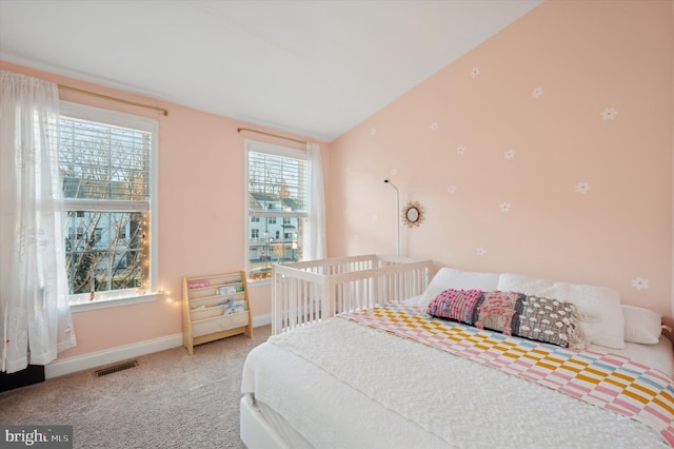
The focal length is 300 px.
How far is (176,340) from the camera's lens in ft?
9.37

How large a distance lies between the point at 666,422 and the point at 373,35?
8.42ft

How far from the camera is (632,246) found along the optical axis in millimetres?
1907

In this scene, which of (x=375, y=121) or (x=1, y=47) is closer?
(x=1, y=47)

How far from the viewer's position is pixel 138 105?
2629mm

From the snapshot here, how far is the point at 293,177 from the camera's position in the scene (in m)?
3.72

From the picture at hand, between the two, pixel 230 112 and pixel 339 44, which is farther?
pixel 230 112

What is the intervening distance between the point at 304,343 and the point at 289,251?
7.34ft

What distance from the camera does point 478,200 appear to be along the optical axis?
260cm

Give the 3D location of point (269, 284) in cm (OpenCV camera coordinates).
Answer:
(-78, 68, 348)

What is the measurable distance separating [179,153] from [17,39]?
1194mm

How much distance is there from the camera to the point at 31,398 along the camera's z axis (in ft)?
6.59

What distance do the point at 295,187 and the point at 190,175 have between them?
1214 millimetres

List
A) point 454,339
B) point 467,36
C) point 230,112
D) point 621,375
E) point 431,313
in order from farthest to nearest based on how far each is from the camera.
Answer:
point 230,112 → point 467,36 → point 431,313 → point 454,339 → point 621,375

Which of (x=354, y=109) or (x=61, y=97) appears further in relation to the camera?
(x=354, y=109)

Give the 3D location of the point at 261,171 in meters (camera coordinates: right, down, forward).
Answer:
(-0.85, -0.60, 3.45)

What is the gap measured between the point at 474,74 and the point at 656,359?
2283 millimetres

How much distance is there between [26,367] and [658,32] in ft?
15.2

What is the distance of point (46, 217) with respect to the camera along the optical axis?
7.16 ft

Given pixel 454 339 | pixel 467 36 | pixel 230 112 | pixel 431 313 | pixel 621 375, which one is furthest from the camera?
pixel 230 112

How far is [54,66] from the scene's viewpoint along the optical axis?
2232mm

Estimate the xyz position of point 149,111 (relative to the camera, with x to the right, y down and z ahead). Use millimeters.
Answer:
(-1669, -1005, 2701)

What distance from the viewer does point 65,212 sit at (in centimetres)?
237
